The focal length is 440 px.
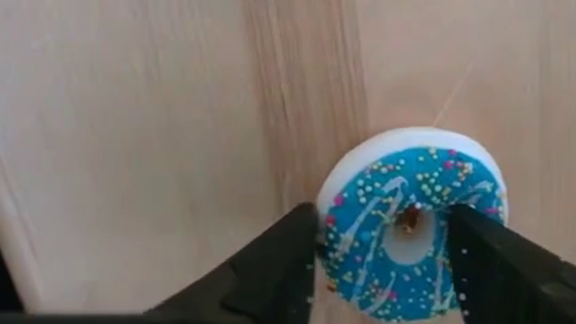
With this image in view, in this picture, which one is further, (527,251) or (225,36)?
(225,36)

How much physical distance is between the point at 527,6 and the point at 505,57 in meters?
0.013

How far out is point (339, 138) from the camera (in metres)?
0.106

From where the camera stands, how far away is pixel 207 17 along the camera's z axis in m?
0.099

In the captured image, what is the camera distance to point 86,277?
0.388ft

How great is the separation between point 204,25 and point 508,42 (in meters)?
0.071

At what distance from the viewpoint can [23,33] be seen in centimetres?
10.1

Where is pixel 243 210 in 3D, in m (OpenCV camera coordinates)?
(-0.011, 0.012, 0.112)

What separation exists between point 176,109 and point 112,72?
0.016m

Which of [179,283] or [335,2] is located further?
[179,283]

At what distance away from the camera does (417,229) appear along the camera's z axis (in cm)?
10.0

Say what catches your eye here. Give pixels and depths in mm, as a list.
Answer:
- coin-sized blue donut (411, 230): 100 mm

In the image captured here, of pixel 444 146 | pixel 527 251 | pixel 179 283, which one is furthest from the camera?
pixel 179 283

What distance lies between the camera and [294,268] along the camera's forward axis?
0.250 ft

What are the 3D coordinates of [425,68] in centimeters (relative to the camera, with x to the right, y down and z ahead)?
(3.3, -2.2, 10.1)

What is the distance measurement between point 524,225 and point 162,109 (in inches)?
3.85

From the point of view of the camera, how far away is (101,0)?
0.323 ft

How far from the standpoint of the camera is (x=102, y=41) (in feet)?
0.331
